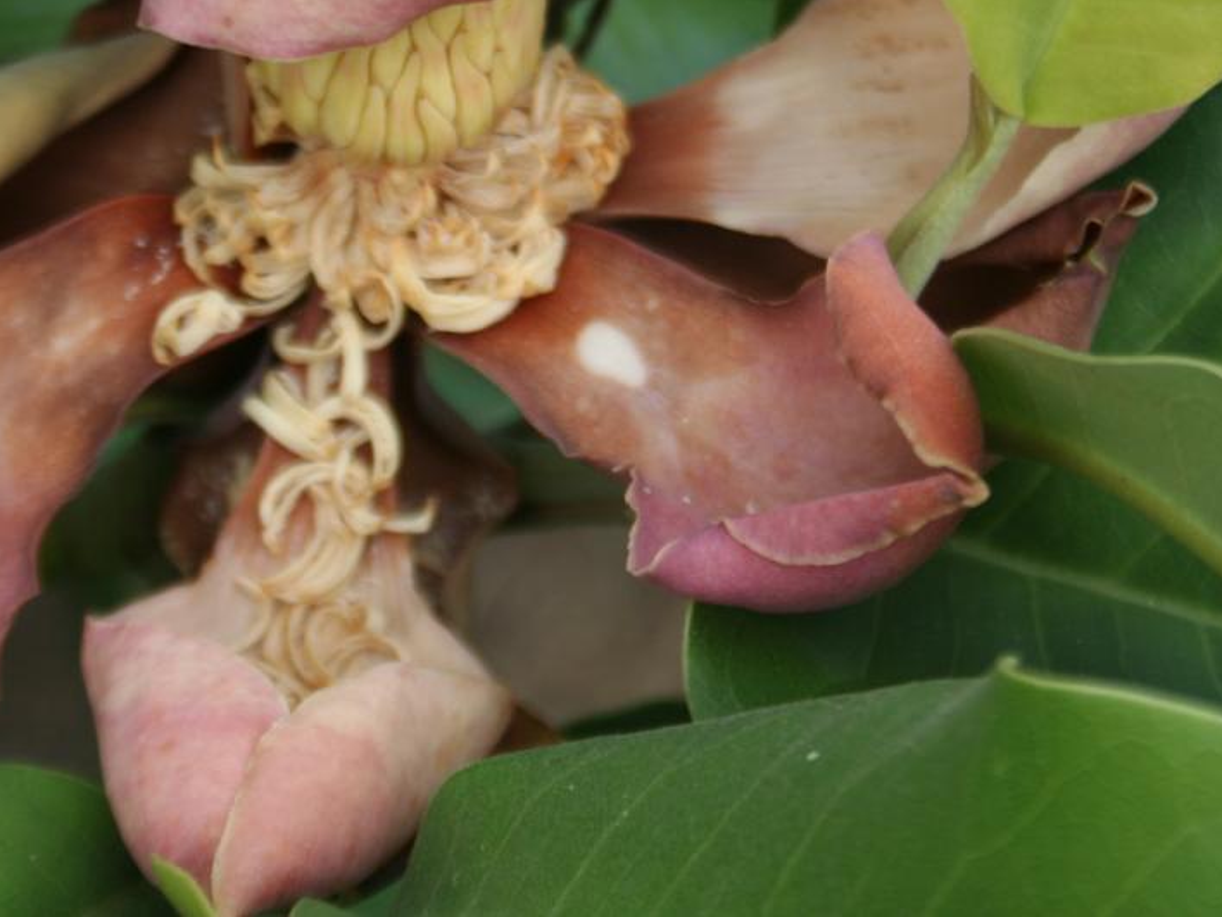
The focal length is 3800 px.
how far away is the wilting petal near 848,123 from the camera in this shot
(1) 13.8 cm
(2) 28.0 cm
2
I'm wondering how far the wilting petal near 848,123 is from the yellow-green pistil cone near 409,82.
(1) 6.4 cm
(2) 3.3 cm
2
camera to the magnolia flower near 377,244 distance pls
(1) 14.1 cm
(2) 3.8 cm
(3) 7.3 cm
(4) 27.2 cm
4
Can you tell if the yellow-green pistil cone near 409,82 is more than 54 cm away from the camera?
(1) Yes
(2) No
2
